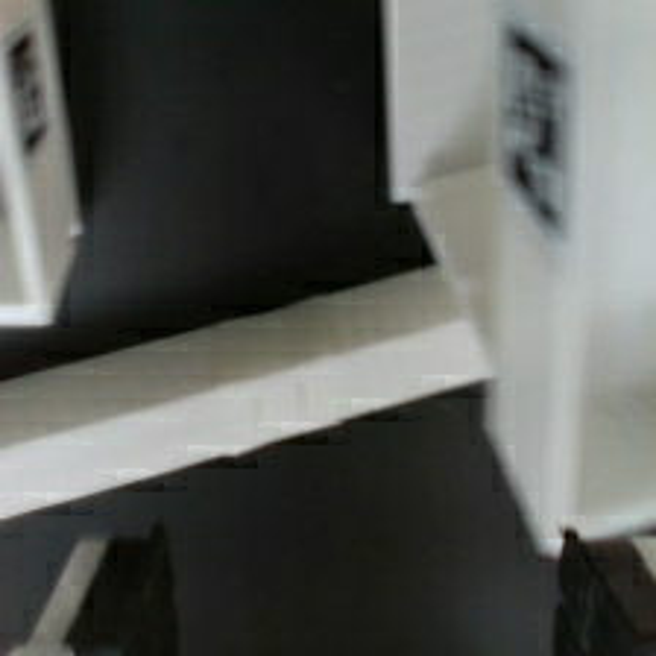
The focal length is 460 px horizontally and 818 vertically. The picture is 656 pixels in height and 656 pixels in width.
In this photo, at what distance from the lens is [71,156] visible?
0.616ft

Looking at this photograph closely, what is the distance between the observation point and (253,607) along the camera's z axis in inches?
11.06

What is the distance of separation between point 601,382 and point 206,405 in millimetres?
148

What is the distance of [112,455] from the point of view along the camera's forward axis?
199 millimetres

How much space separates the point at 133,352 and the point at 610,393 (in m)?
0.190

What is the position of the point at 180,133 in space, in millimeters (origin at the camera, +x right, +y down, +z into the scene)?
(-63, -44, 192)

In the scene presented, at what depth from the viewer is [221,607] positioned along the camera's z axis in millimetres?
276

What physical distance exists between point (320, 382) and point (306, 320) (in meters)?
0.021

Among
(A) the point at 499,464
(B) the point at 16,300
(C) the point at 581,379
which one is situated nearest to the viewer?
(C) the point at 581,379

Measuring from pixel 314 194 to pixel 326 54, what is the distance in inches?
1.38

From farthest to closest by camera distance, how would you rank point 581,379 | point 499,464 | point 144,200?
point 499,464 > point 144,200 > point 581,379

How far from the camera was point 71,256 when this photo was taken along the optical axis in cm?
19.9

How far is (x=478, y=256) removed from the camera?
18.1 centimetres

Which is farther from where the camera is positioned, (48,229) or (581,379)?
(48,229)

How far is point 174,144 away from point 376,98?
3.40 inches

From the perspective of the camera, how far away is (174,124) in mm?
191

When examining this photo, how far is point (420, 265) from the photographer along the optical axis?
0.753 feet

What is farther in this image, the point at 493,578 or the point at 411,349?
the point at 493,578

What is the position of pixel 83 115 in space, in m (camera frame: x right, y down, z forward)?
(-0.099, -0.046, 0.184)

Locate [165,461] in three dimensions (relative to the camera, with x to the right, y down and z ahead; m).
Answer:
(-0.074, 0.034, 0.204)

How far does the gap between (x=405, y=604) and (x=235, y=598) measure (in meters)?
0.109

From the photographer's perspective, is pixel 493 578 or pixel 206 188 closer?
pixel 206 188

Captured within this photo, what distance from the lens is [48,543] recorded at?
241 mm
